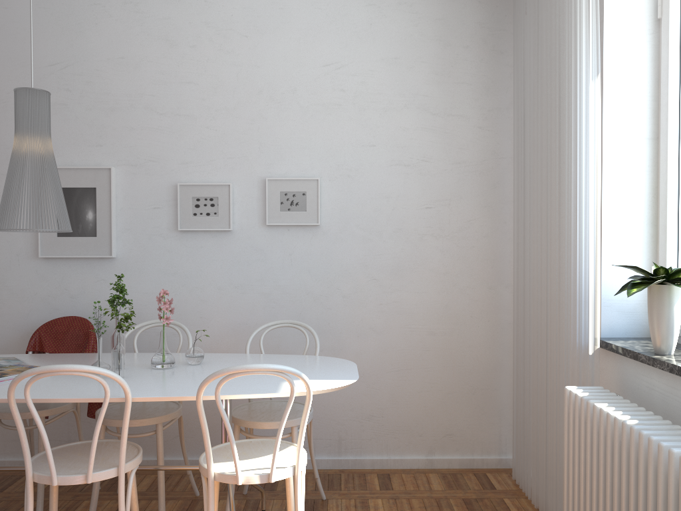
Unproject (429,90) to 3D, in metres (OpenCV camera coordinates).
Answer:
(0.52, -1.03, 3.46)

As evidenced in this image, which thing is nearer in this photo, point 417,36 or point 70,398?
point 70,398

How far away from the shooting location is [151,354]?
296 cm

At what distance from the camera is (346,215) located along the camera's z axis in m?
3.47

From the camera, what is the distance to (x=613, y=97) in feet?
7.78

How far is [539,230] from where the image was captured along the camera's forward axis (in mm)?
2893

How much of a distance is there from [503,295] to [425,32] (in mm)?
1612

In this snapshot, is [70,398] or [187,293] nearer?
[70,398]

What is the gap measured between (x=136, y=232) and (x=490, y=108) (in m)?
2.20

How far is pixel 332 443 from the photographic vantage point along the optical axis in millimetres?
3502

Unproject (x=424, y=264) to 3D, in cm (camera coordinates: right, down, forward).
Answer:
(50, -1, 348)

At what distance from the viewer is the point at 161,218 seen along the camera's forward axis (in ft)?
11.4

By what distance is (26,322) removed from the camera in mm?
3469

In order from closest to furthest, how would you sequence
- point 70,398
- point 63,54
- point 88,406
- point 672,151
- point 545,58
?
point 70,398, point 672,151, point 545,58, point 88,406, point 63,54

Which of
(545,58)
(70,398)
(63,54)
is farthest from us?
(63,54)

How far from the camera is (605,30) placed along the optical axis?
237cm

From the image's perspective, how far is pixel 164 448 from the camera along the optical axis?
3.50 m

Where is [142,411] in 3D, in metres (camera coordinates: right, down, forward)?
(-0.96, 0.71, 2.86)

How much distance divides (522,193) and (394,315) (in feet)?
3.29

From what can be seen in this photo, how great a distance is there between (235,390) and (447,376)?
1685 mm

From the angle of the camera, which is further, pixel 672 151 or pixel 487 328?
pixel 487 328

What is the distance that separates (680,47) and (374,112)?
63.8 inches

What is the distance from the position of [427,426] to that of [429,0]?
251 cm
